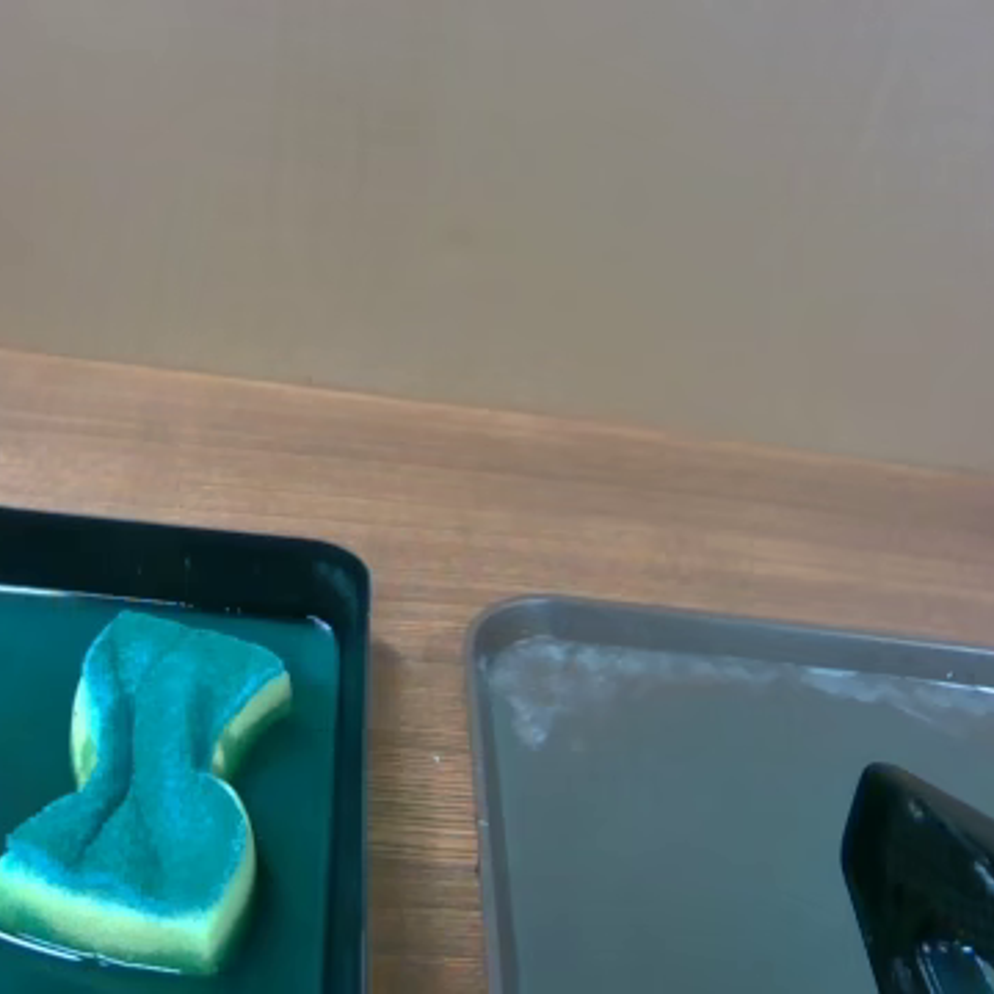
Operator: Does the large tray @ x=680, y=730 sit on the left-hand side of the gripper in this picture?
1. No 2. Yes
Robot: 1. No
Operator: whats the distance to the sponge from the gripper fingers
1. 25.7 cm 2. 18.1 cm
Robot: 2. 18.1 cm
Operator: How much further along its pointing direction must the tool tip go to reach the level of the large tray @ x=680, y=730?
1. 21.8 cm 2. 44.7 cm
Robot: 1. 21.8 cm
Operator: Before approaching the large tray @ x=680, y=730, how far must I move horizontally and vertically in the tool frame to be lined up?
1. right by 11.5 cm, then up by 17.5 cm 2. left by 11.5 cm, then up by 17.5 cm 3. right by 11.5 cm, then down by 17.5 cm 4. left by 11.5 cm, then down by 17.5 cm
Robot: 3. right by 11.5 cm, then down by 17.5 cm
